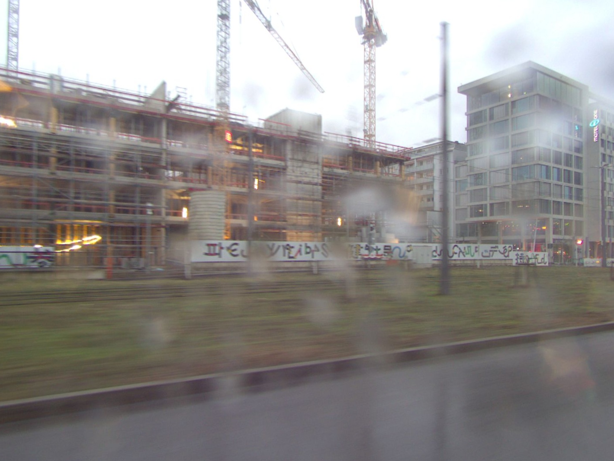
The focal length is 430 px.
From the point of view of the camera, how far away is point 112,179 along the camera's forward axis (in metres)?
42.1

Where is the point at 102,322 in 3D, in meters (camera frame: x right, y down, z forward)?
(-4.18, 1.79, 8.34)

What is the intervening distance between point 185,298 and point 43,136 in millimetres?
33690

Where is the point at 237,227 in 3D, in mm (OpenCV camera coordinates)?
(-9340, -340, 55910)

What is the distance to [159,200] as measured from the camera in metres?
45.8

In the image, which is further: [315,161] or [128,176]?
[315,161]

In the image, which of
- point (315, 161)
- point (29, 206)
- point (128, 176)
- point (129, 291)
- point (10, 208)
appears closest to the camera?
point (129, 291)

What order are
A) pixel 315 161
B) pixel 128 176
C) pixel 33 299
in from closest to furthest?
pixel 33 299, pixel 128 176, pixel 315 161

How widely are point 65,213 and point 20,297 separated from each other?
28825 millimetres

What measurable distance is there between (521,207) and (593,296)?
686 centimetres

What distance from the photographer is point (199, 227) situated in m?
41.9

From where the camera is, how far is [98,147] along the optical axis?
42856mm

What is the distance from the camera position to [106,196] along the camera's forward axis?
131 ft

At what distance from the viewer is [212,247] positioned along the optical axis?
41113mm

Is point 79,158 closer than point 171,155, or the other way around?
point 79,158

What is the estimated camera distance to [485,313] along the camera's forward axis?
960 cm

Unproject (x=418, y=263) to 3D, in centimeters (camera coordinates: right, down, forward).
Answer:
(1041, 303, 4148)

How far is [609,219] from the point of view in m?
25.5

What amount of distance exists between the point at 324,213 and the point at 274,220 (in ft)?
23.3

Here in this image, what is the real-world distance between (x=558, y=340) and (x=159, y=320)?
732 cm

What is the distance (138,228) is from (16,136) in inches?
688

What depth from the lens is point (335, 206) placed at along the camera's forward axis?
67.1 metres

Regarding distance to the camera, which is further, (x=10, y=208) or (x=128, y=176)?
(x=128, y=176)
